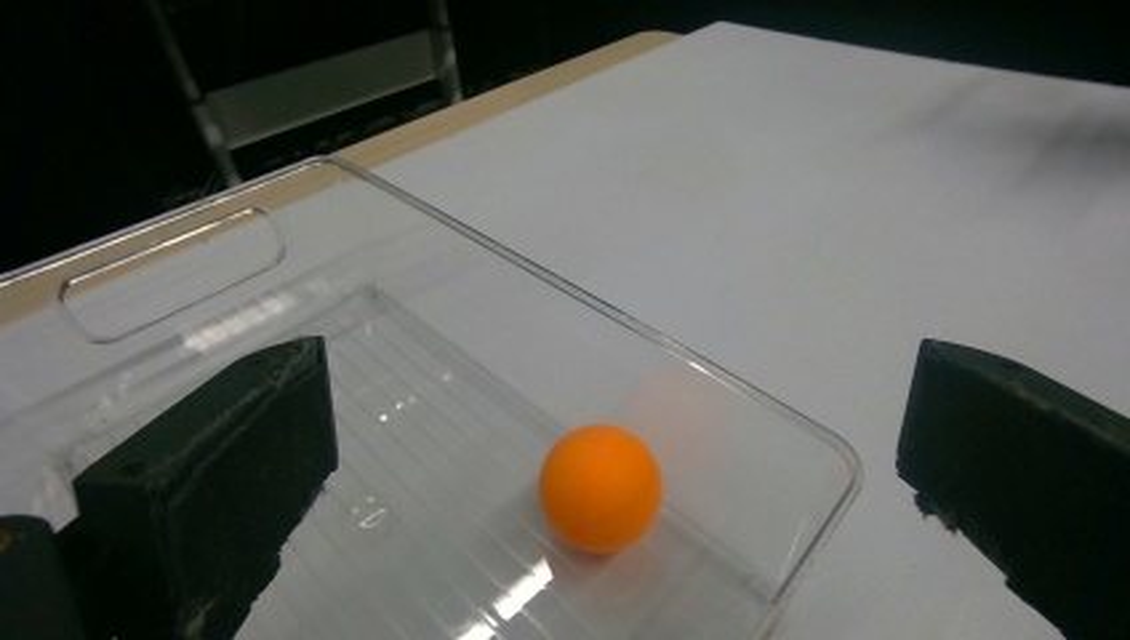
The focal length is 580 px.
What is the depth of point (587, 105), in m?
0.510
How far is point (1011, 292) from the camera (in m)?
0.299
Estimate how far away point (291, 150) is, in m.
1.869
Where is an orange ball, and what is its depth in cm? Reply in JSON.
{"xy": [600, 481], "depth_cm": 17.8}
